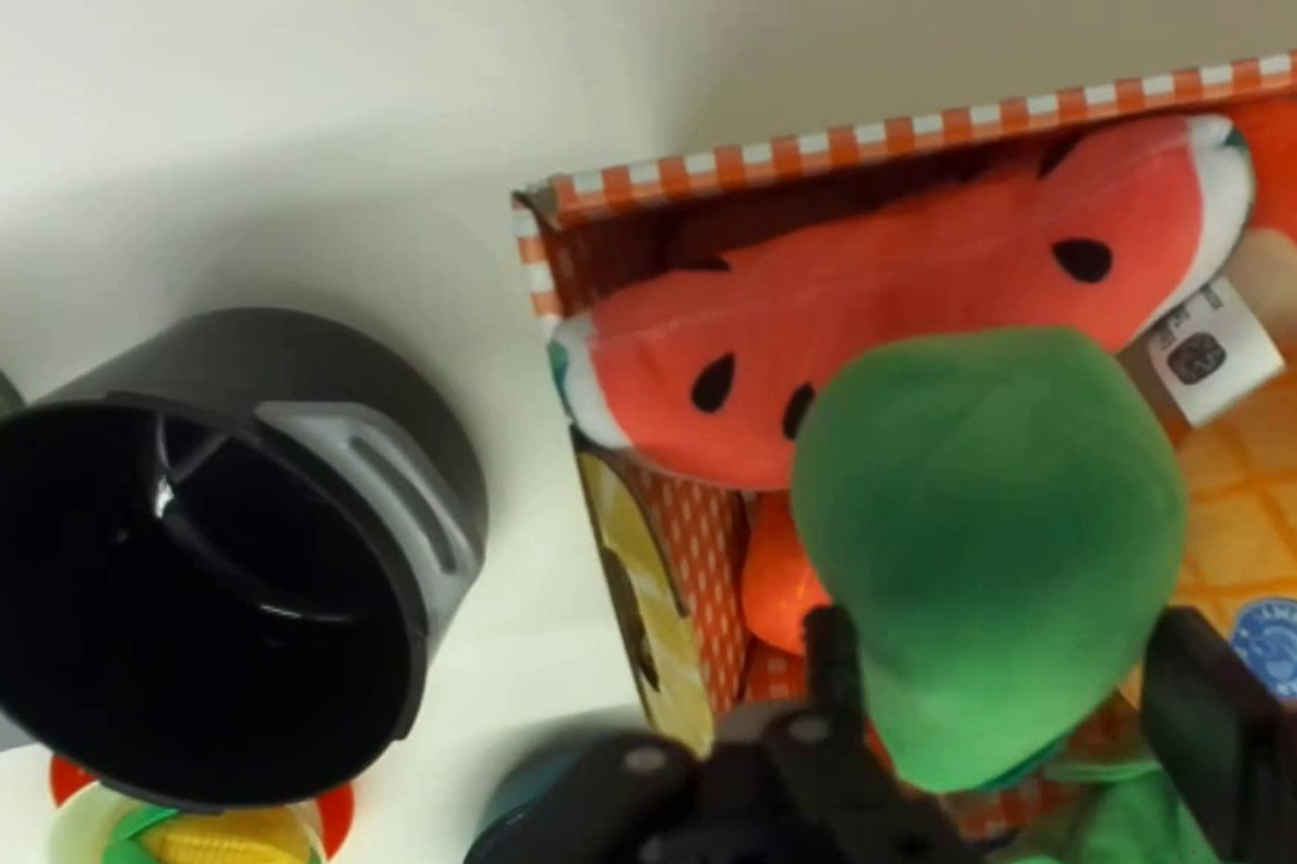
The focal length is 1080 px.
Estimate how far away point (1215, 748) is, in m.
0.141
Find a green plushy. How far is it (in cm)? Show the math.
Location: (987, 477)
Opposite edges: (925, 337), (1075, 724)
Apparent size = √((1075 − 925)² + (724 − 337)²) = 415 px
Real size ≈ 6.3 cm
Distance = focal length × real size / apparent size = 1080 × 6.3 / 415 = 16.4 cm
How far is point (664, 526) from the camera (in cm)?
23.1
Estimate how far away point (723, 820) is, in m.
0.117
